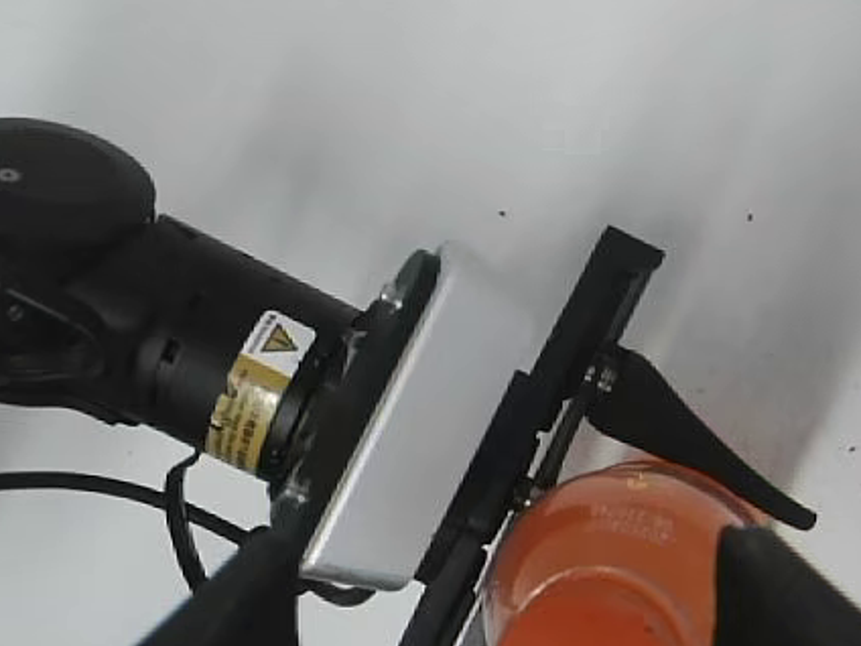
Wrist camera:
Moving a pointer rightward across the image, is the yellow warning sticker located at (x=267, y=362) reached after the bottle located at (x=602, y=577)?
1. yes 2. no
2
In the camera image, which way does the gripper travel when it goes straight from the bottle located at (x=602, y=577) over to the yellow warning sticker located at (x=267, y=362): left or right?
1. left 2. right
1
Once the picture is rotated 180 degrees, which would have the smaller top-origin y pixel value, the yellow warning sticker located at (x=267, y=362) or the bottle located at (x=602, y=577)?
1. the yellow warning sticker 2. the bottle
2
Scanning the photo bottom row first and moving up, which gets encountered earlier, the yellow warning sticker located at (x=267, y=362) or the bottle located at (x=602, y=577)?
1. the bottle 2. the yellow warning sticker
1
